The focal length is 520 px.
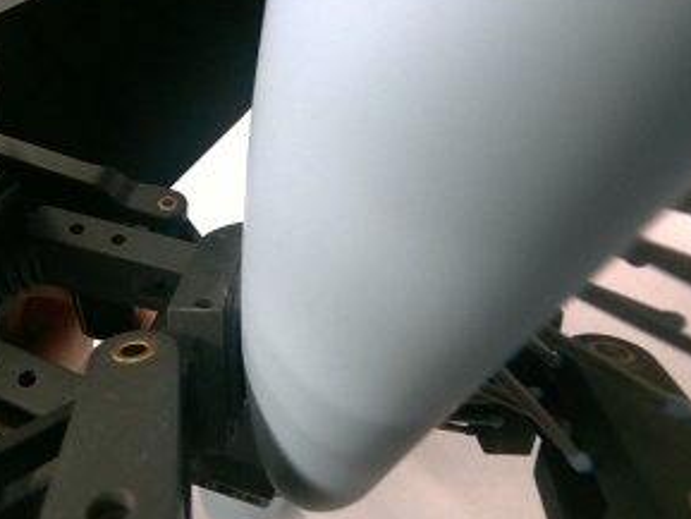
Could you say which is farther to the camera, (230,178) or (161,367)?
(230,178)

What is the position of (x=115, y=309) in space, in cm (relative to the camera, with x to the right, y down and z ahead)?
(-6.6, 1.5, 14.5)

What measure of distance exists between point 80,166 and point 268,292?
0.092 metres

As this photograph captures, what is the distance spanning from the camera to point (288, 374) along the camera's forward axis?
0.226 feet

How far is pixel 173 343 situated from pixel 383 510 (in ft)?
0.429

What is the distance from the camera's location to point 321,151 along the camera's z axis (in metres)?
0.050

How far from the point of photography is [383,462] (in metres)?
0.077

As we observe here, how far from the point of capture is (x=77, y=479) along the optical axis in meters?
0.051

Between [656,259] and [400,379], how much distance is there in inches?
6.24

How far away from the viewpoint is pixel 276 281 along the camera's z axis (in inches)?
2.49

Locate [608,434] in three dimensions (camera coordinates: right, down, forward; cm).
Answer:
(3.1, 2.1, 6.4)

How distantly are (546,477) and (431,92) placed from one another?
60mm

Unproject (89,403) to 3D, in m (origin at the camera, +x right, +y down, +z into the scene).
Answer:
(-0.032, 0.018, 0.062)

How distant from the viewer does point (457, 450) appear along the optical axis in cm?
17.6

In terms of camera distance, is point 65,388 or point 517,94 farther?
point 65,388

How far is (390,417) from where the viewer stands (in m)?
0.066

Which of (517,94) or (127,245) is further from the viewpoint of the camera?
(127,245)

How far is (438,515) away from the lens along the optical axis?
0.167 metres

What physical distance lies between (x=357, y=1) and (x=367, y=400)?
44 mm

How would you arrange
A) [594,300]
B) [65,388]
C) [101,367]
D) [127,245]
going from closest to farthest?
[101,367], [65,388], [127,245], [594,300]

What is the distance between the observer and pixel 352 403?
0.065 meters

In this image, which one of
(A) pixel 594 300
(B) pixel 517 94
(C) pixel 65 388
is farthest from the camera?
(A) pixel 594 300
